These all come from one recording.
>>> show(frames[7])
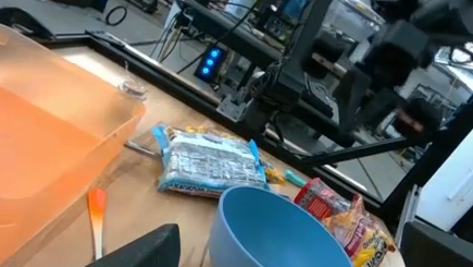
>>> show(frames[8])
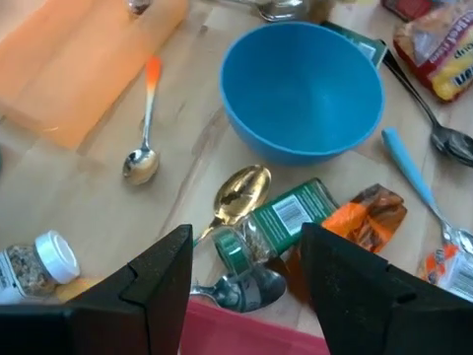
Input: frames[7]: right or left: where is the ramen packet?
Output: right
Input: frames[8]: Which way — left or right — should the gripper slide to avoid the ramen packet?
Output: left
